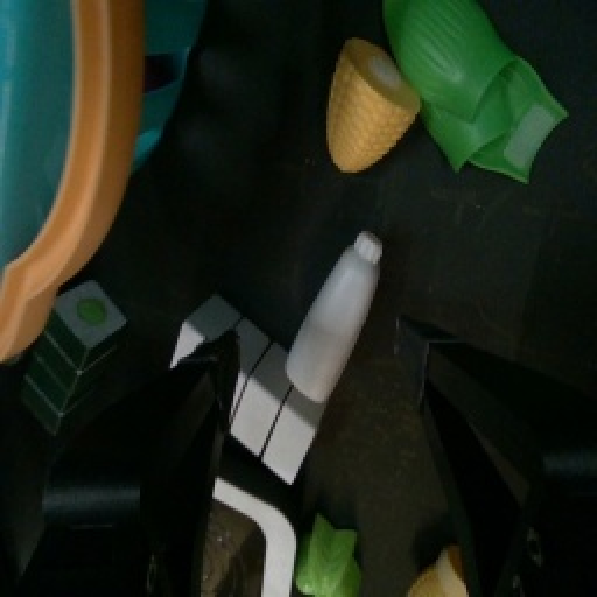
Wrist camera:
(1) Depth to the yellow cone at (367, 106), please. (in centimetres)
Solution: It's about 15.0 cm away.
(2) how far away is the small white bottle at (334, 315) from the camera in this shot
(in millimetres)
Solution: Looks like 176 mm.
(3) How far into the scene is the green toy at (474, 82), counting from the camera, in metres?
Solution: Roughly 0.149 m.
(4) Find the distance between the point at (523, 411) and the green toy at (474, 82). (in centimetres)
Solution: approx 11.1 cm
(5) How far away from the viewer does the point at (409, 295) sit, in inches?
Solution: Somewhere near 8.0 in.
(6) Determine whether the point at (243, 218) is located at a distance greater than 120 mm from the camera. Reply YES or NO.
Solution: YES
